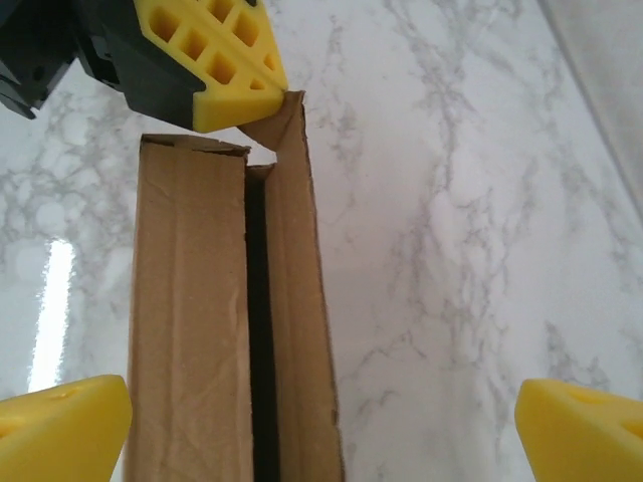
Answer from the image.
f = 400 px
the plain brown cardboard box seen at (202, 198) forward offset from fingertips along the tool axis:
8.6 cm
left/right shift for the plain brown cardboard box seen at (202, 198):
5.1 cm to the left
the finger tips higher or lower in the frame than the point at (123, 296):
lower
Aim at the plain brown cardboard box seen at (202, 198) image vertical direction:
up
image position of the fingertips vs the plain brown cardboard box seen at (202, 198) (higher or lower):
lower
